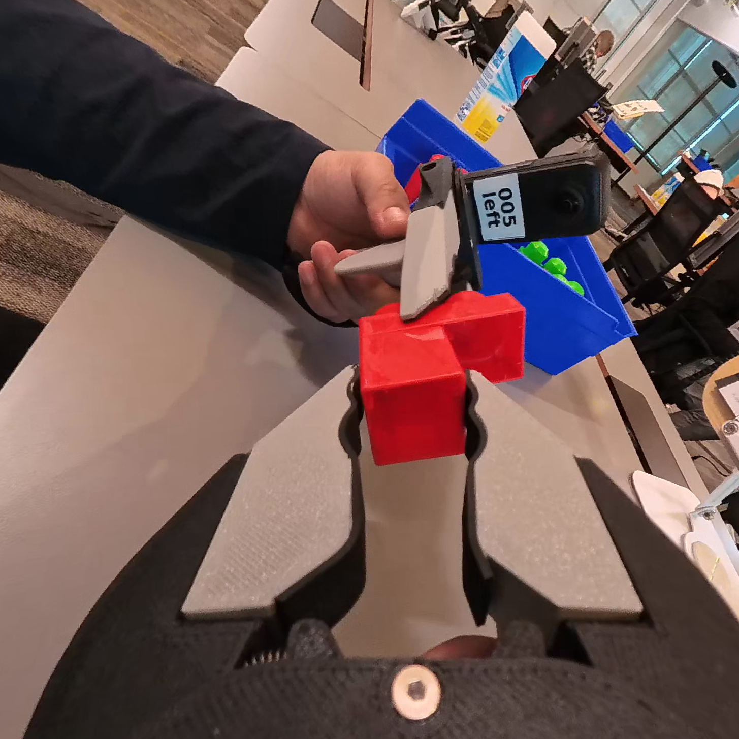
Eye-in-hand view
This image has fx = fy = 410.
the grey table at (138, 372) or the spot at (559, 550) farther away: the grey table at (138, 372)
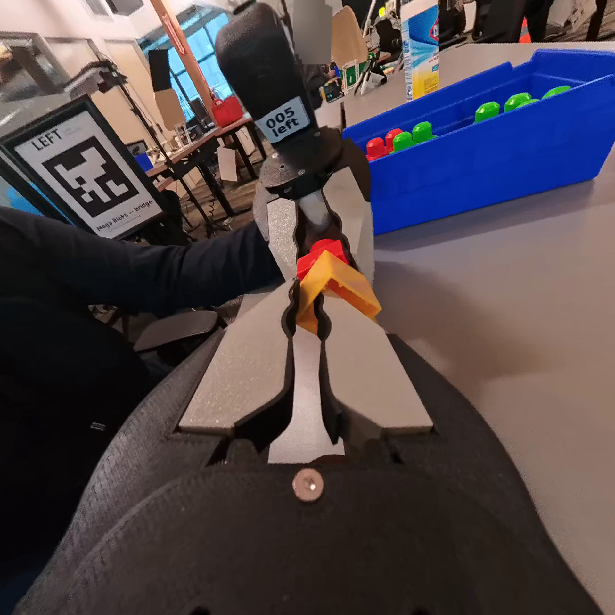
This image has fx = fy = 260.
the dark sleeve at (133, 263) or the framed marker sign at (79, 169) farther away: the framed marker sign
